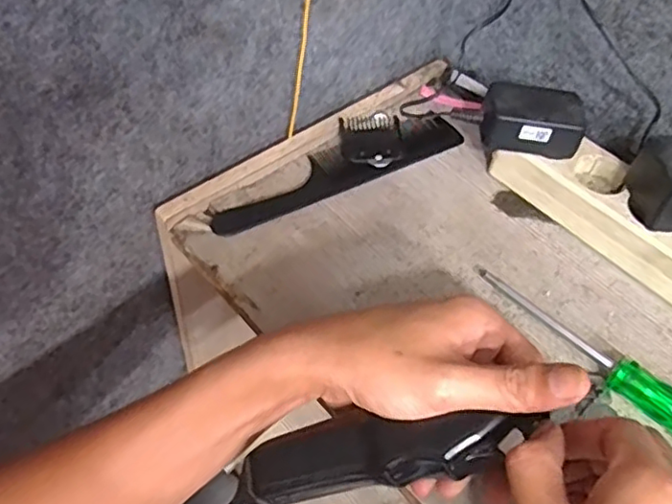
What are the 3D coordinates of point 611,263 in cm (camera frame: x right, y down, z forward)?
(19.8, 0.9, 45.3)

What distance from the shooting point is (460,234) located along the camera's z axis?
0.455 meters

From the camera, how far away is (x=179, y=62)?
37.4 centimetres

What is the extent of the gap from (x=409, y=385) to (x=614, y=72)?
29.7 cm

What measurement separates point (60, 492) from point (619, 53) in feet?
1.472

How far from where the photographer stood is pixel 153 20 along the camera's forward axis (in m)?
0.343

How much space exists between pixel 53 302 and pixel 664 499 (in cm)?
38.0

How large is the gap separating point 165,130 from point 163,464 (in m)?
0.204

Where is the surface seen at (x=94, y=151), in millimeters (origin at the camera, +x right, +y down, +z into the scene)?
(-143, -59, 373)

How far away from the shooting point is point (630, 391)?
14.73 inches

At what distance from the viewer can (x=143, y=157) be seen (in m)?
0.404

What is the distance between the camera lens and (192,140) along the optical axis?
42.6 centimetres

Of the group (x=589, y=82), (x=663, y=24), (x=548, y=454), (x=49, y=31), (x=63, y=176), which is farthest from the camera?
(x=589, y=82)

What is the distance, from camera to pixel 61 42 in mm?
314

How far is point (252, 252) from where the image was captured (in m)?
0.430

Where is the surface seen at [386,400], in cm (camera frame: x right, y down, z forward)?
(2.5, 7.3, 30.6)

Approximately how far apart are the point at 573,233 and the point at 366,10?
22.5cm

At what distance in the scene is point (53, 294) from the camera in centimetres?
42.9

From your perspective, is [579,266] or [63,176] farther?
[579,266]

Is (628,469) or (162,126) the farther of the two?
(162,126)

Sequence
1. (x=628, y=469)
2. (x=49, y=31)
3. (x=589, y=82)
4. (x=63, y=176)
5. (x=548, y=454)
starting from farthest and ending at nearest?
(x=589, y=82) > (x=63, y=176) > (x=49, y=31) > (x=548, y=454) > (x=628, y=469)

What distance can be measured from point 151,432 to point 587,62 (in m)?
0.391

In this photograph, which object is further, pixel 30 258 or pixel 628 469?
pixel 30 258
